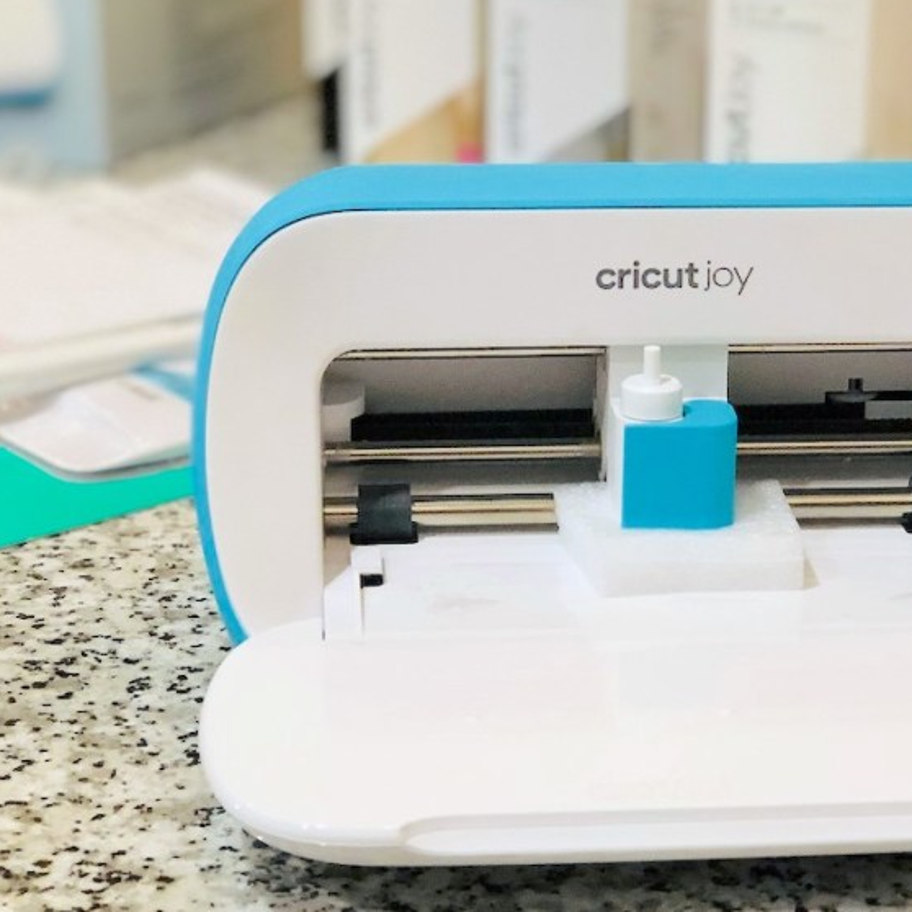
the white foam insert length estimate = 5.4 cm
point-to-point distance the white machine body at pixel (690, 677)–the blue outer casing at pixel (634, 195) = 11.1 cm
line length the white foam insert at pixel (684, 551) to the silver metal shaft at pixel (594, 450) = 4.4 cm
